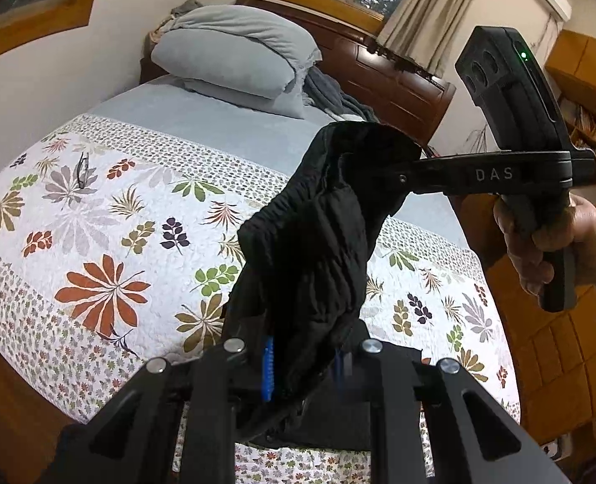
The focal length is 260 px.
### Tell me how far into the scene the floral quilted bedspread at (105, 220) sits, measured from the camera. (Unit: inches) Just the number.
17.3

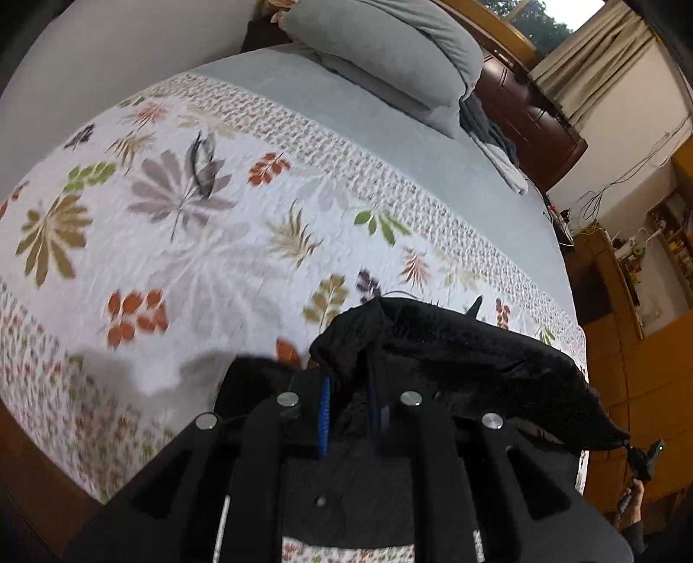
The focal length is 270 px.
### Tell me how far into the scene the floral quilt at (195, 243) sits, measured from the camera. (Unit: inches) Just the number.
11.4

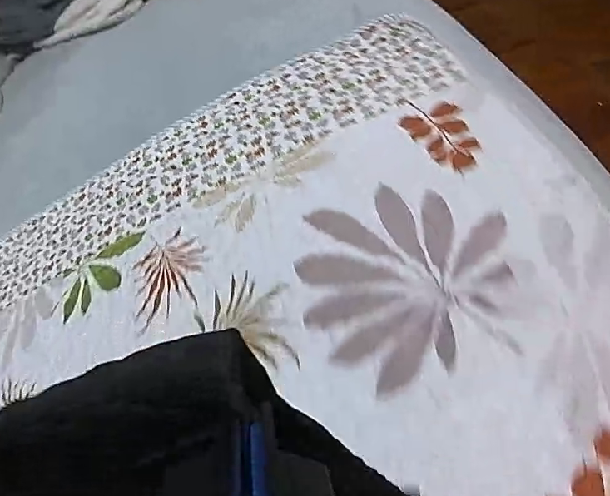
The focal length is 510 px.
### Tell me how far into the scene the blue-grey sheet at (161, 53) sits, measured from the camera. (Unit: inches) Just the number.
32.7

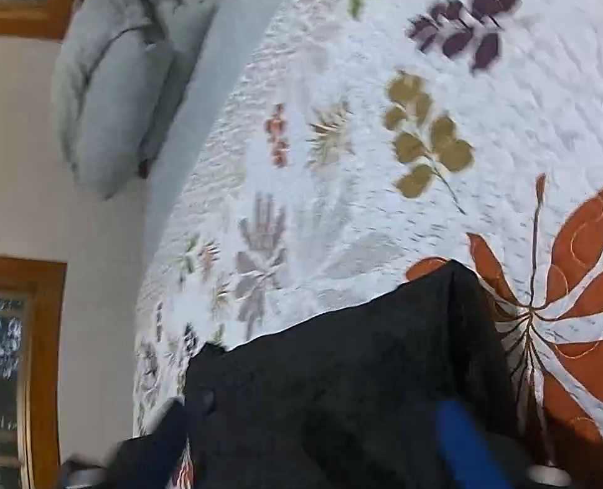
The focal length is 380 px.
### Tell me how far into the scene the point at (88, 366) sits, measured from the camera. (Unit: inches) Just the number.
58.4

